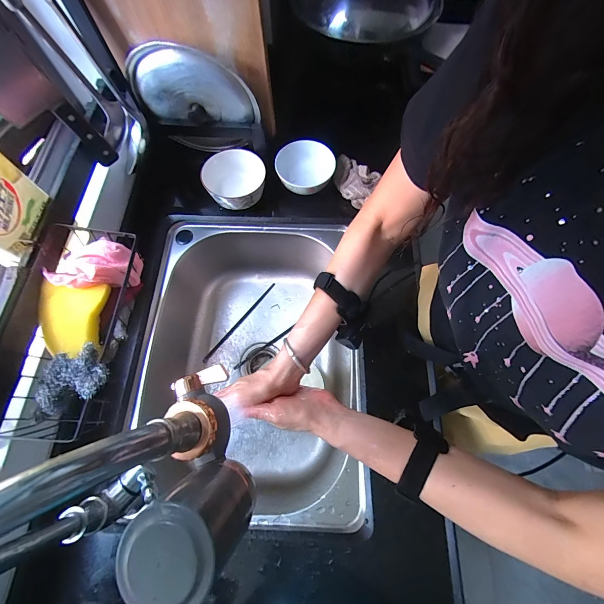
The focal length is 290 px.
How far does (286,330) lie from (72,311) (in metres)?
0.470

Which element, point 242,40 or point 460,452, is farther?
point 242,40

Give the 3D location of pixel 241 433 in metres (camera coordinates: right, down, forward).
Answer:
(-0.138, 0.301, 0.668)

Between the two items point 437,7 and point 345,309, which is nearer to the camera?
point 345,309

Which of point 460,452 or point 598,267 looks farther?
point 460,452

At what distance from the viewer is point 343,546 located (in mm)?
432

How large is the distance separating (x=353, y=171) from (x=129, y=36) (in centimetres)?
44.5

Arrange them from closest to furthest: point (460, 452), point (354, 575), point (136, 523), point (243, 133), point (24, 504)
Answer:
point (24, 504)
point (136, 523)
point (460, 452)
point (354, 575)
point (243, 133)

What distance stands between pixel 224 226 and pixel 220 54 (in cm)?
29.7

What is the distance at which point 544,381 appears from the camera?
0.212 metres

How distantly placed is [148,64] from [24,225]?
31.8 centimetres

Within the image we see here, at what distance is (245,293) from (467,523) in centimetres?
65.4

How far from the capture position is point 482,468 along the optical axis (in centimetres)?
27.7

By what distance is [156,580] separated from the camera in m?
0.167

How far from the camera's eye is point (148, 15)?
42.9 cm

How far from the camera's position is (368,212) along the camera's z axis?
1.174 ft

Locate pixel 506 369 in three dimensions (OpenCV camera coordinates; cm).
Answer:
(17.4, 5.7, 24.8)

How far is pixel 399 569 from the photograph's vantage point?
426mm

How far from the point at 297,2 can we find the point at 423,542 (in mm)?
1092

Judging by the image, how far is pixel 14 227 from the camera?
353mm

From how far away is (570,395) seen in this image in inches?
7.73

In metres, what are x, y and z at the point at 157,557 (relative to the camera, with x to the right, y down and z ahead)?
(-0.084, 0.149, 0.170)

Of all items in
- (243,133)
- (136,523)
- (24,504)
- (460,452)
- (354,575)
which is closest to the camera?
(24,504)
